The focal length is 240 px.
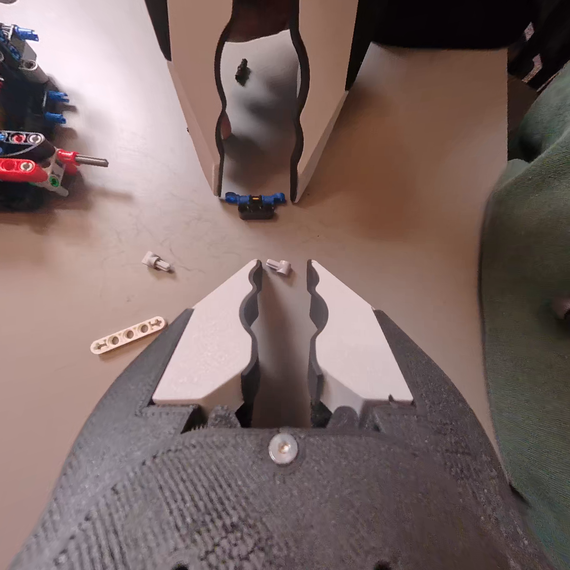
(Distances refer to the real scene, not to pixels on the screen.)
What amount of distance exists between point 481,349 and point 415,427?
0.503ft

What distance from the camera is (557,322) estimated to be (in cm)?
13.1

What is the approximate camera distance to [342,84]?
4.60 inches

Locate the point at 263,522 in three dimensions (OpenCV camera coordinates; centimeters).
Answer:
(-0.4, 4.0, 4.1)

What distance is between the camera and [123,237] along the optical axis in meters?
0.147

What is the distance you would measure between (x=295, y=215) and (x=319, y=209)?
1.8cm

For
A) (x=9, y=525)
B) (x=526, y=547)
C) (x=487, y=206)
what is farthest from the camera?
(x=487, y=206)

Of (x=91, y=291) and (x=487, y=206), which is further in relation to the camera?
(x=487, y=206)

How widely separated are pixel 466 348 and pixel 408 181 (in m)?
0.129

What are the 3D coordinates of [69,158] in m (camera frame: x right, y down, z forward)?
(-0.120, -0.070, 0.133)

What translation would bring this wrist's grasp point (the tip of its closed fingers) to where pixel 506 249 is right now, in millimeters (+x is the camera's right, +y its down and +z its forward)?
(147, -9, 6)

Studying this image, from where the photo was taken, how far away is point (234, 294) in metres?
0.103

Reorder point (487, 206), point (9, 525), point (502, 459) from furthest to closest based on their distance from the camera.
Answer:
point (487, 206)
point (502, 459)
point (9, 525)

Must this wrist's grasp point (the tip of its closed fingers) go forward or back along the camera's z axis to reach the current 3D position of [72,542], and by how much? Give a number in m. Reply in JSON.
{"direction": "back", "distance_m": 0.114}

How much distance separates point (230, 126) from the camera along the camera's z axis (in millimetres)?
165

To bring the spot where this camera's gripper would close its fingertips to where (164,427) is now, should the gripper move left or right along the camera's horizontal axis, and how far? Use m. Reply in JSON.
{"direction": "left", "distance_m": 0.029}

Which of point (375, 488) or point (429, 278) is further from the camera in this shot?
point (429, 278)

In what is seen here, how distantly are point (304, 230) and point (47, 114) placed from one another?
17.1 centimetres

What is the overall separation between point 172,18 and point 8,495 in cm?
23.1

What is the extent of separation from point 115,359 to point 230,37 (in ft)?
0.652

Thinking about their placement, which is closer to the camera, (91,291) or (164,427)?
(164,427)

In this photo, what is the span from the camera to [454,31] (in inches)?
7.95

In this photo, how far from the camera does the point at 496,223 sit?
168mm

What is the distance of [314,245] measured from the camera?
6.46 inches

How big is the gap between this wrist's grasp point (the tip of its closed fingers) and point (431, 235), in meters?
0.114

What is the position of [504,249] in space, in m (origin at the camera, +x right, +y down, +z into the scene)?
(0.147, -0.024, 0.160)

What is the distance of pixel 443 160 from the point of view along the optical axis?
0.625 ft
